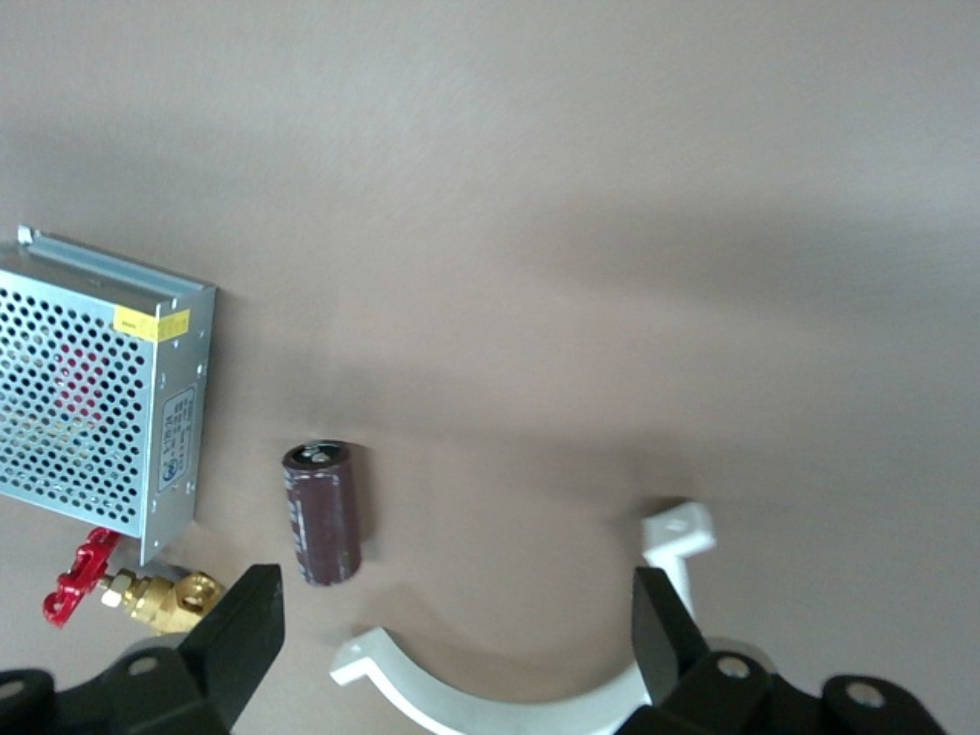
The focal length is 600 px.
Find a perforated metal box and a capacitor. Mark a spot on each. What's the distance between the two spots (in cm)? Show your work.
Perforated metal box: at (91, 398), depth ~ 24.7 cm
Capacitor: at (323, 513), depth ~ 26.4 cm
Offset across the image ~ 10.7 cm
Depth offset = 26.4 - 24.7 = 1.7 cm
Distance = sqrt(offset across the image**2 + depth offset**2) = sqrt(10.7**2 + 1.7**2) = 10.8 cm
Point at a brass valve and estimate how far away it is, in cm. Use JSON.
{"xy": [138, 590], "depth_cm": 30.0}
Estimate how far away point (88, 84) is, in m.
0.243
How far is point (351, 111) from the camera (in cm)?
23.1
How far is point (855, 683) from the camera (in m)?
0.097
